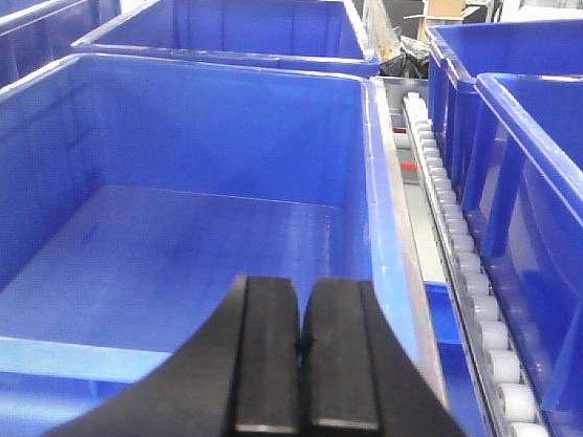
0.24 m — is the point at (x=489, y=168) closer than that to the camera?

Nope.

closest to cam between the point at (x=305, y=417) and the point at (x=250, y=172)?

The closer one is the point at (x=305, y=417).

Estimate the camera's range to the point at (x=111, y=268). Give it in m. Round it.

0.50 m, roughly.

